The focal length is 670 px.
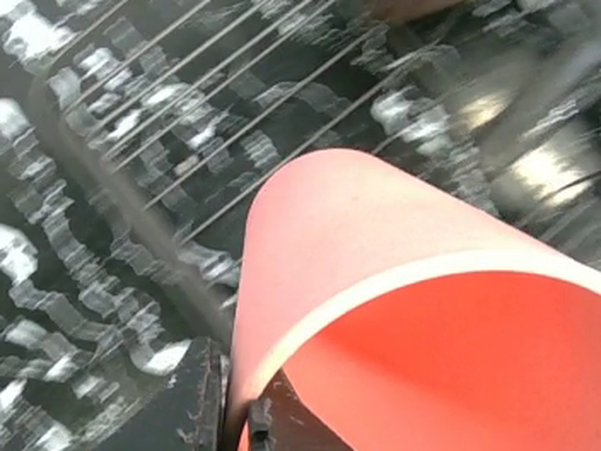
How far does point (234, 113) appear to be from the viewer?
0.437m

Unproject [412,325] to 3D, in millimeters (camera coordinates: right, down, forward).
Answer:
(35, 32, 213)

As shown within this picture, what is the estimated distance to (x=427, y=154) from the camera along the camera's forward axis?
17.54 inches

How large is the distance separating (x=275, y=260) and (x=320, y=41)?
334mm

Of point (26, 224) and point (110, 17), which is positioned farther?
point (110, 17)

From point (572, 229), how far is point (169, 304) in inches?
10.41

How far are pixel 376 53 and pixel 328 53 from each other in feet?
0.104

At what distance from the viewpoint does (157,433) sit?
0.090 metres

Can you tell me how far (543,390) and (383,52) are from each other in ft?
1.099

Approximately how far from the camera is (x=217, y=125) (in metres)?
0.434

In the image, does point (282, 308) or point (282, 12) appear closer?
point (282, 308)

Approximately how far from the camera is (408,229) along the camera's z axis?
0.405 feet

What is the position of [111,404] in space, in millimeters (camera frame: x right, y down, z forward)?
(-116, 109, 394)

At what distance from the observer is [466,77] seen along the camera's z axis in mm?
459

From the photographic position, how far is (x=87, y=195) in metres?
0.417

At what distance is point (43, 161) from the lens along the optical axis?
1.371 feet

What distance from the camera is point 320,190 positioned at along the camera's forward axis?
0.179 metres

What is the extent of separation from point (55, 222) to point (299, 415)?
35.0 cm

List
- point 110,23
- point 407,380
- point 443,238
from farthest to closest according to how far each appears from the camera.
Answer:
point 110,23, point 407,380, point 443,238

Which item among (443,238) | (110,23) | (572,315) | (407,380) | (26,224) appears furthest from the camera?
(110,23)

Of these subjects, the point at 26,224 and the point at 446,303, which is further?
the point at 26,224

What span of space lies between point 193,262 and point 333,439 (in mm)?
334

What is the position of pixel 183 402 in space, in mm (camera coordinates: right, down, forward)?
(-19, 28, 103)
